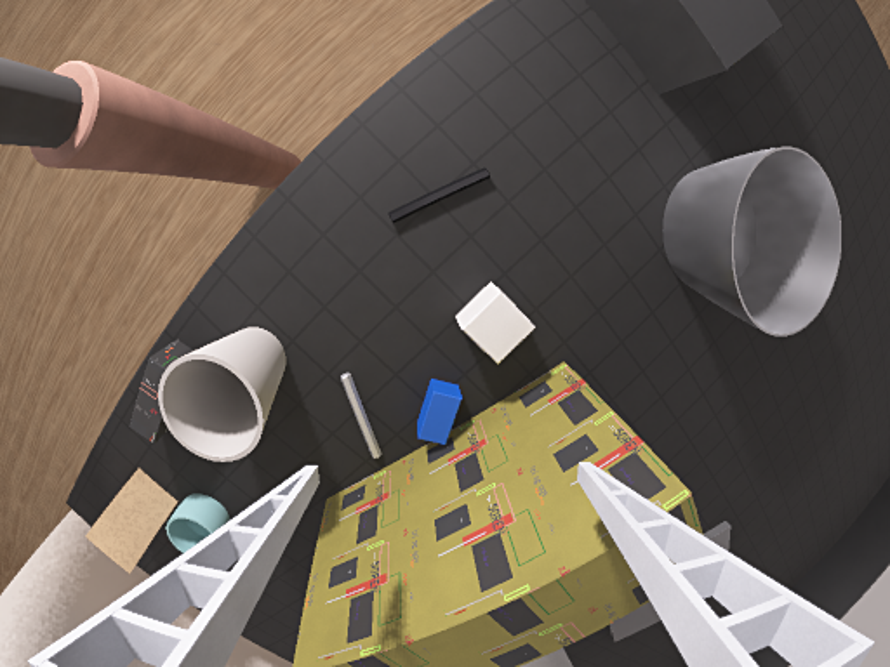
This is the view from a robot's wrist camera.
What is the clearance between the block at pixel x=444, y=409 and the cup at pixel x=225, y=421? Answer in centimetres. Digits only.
10.4
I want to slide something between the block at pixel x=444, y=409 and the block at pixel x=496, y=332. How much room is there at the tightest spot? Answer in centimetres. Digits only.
3.6
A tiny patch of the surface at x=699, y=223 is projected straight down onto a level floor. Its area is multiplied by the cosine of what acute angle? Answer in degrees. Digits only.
83
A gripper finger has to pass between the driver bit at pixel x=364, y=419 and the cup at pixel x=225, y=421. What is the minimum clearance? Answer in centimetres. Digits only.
4.2
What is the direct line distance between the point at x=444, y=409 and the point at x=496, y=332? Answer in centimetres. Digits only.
6.7
